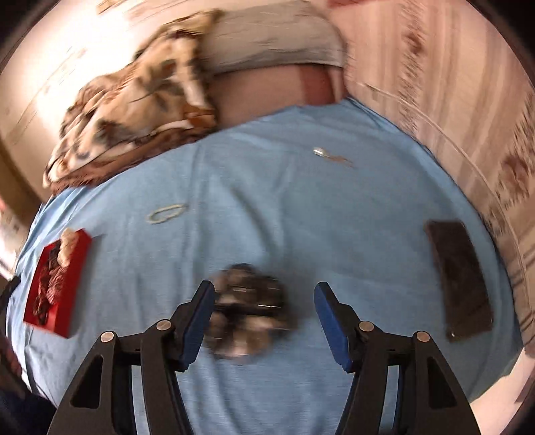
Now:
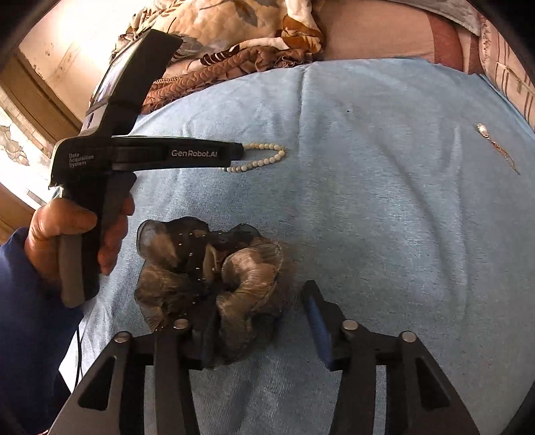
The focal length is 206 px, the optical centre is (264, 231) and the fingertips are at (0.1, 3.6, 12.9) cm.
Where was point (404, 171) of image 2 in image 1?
[248, 201]
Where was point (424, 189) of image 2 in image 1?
[258, 208]
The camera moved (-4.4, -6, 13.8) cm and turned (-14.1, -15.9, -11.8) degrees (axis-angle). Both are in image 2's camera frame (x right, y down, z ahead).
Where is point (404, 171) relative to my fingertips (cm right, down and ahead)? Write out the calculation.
In image 1: (248, 201)
Lens distortion: too large to triangulate
Depth: about 13.5 cm
Right of the camera: about 11.5 cm
Down from the camera: about -4.9 cm
Offset = (right, down, depth) - fingertips = (11.5, -4.9, 13.5) - (0.1, 3.6, 12.9) = (11.4, -8.5, 0.6) cm
Between the fingers? no
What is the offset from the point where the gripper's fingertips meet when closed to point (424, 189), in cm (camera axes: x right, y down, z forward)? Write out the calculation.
In image 1: (258, 208)
Lens distortion: too large to triangulate
Depth: about 12.3 cm
Right of the camera: about 12.6 cm
Down from the camera: about -3.3 cm
Offset = (right, down, depth) - fingertips = (12.6, -3.3, 12.3) - (0.1, 3.6, 12.9) = (12.5, -6.9, -0.6) cm
Between the fingers? no
